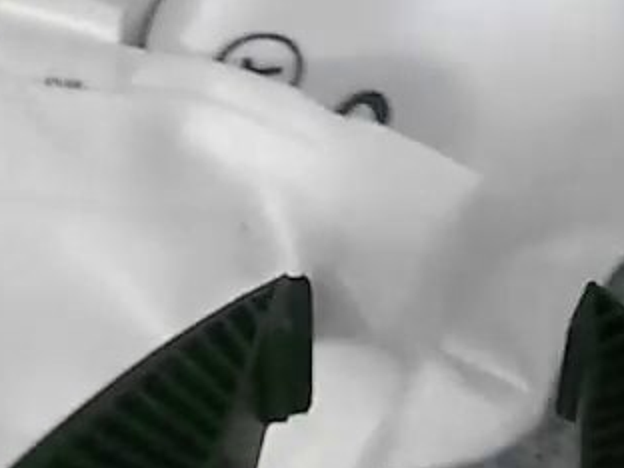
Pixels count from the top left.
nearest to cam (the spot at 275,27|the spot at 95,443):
spot at 95,443
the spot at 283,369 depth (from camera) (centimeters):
12
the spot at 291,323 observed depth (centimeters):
12
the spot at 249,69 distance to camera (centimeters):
13
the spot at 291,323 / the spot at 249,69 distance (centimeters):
4
